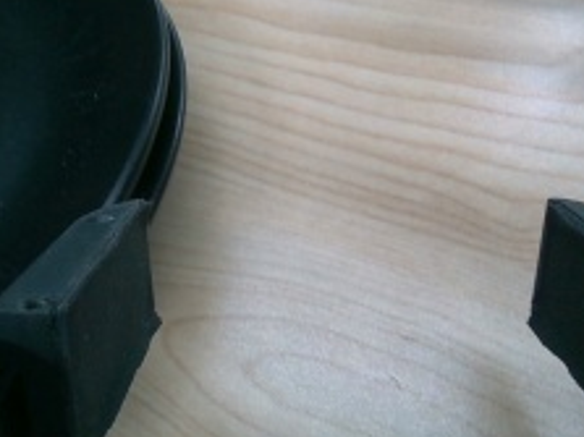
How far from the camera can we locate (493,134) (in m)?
0.16

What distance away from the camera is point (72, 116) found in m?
0.14

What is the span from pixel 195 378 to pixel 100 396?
5.3cm

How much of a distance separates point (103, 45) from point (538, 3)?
0.14 metres

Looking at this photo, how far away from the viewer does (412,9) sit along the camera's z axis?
0.19m

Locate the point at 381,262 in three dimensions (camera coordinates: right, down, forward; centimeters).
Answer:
(2.1, 1.1, 13.7)

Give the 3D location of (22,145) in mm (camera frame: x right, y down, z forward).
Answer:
(-69, -19, 146)

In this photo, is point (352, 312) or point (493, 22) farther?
point (493, 22)

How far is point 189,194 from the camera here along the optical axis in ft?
0.51

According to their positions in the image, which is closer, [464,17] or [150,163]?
[150,163]

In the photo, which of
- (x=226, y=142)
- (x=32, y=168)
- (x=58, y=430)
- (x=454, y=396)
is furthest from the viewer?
(x=226, y=142)

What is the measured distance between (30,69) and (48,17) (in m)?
0.02

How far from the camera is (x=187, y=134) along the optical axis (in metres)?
0.17

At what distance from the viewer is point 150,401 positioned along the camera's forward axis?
124 mm

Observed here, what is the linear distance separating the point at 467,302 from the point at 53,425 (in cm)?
9.2

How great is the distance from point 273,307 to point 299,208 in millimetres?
29

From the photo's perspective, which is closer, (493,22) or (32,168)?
(32,168)

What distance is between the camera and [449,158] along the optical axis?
0.15m

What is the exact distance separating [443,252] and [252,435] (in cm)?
6.1

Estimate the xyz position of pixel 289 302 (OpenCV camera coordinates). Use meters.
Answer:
(-0.001, 0.019, 0.134)

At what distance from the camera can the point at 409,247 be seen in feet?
0.46

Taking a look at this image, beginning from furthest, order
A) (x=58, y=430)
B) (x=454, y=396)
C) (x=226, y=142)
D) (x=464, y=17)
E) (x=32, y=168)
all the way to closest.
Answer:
1. (x=464, y=17)
2. (x=226, y=142)
3. (x=32, y=168)
4. (x=454, y=396)
5. (x=58, y=430)

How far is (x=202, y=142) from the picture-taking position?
0.17 metres
